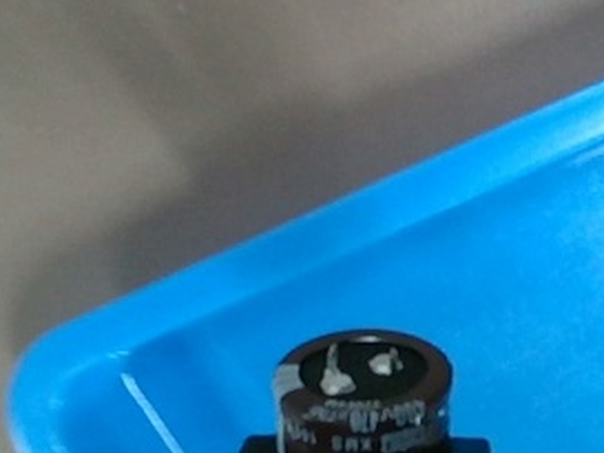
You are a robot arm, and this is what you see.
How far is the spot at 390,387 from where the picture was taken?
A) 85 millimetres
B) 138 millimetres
B)
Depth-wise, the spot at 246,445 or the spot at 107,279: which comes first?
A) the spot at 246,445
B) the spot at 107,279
A)
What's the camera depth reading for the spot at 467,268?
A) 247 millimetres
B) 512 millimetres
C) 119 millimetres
A)
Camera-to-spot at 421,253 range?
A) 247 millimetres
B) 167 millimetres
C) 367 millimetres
A)
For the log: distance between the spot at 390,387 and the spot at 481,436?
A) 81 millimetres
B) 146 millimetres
B)
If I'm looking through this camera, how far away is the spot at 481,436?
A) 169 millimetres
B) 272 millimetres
B)
